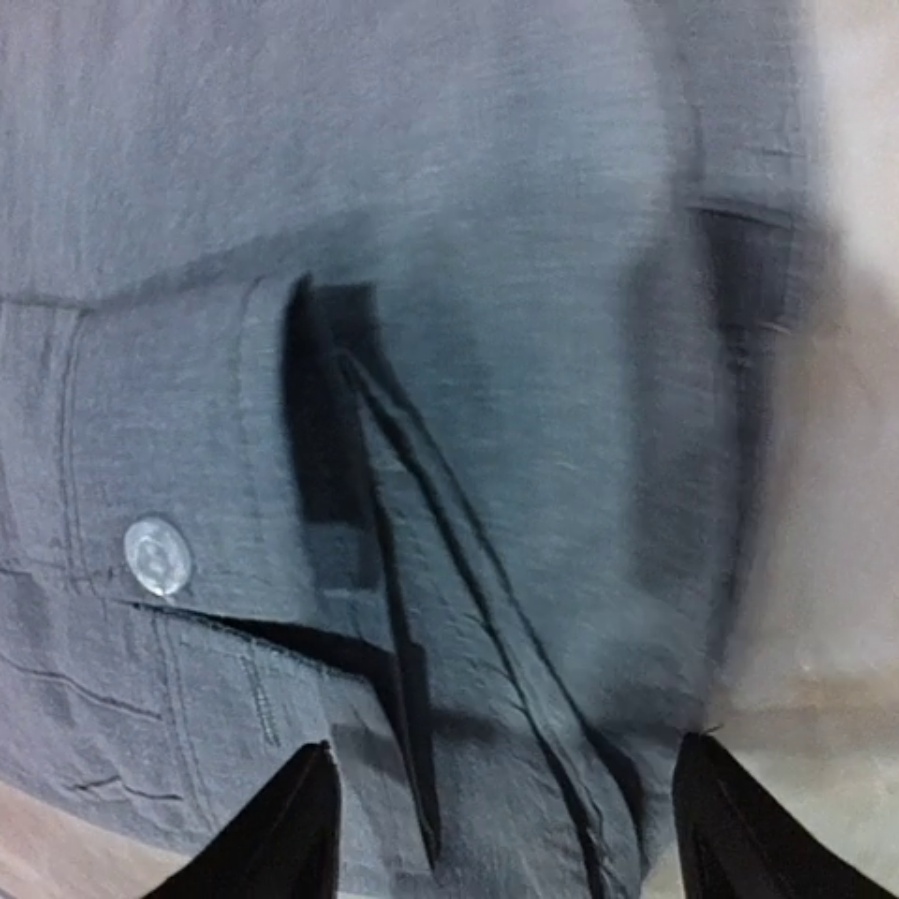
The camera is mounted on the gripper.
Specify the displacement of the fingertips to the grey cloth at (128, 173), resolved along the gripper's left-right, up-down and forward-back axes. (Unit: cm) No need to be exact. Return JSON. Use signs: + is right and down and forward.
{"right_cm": -7, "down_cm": -9, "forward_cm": 4}
